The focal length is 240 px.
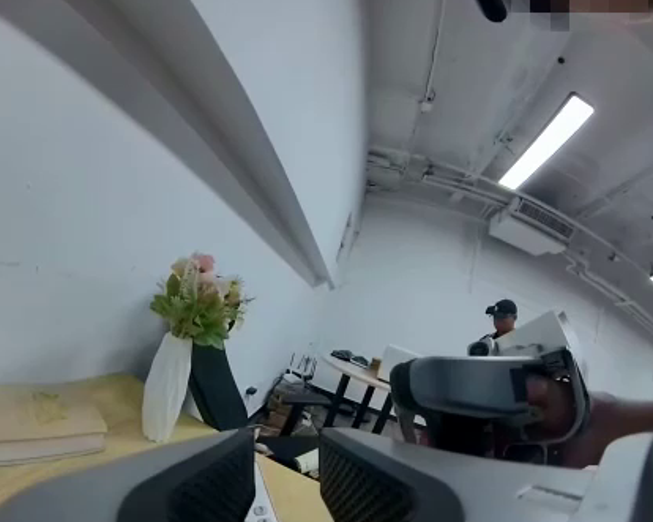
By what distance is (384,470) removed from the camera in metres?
0.062

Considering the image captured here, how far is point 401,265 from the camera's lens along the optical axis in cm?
370.9

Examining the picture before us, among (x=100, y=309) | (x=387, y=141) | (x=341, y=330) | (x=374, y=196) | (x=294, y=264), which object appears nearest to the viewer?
(x=100, y=309)

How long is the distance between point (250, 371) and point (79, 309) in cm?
129.1

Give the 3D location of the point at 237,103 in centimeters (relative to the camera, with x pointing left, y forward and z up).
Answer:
(21.2, 56.2, 42.0)

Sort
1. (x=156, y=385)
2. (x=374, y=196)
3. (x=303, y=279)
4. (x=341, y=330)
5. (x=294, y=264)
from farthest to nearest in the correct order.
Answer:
(x=374, y=196) > (x=341, y=330) > (x=303, y=279) > (x=294, y=264) > (x=156, y=385)

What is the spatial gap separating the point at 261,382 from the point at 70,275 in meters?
1.735

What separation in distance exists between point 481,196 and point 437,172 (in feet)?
2.300

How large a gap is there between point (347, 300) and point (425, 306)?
1.180 m

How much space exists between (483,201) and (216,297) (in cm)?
391.9

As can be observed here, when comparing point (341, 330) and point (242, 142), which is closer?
point (242, 142)

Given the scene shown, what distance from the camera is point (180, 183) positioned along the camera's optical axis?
596 mm

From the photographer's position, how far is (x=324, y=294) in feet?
11.183

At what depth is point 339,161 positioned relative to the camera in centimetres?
174.7

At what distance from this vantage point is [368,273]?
3.694 meters

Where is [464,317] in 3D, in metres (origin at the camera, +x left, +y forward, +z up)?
(-2.148, 3.428, -0.787)

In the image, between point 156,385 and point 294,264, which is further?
point 294,264

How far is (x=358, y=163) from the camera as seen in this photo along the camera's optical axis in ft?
8.914

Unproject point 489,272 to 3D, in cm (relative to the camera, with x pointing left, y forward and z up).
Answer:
(-264.7, 361.4, -7.7)

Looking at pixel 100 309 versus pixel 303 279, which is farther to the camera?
pixel 303 279

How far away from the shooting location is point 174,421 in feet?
1.030

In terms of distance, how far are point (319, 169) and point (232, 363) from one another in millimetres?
1159

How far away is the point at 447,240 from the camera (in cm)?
379.8
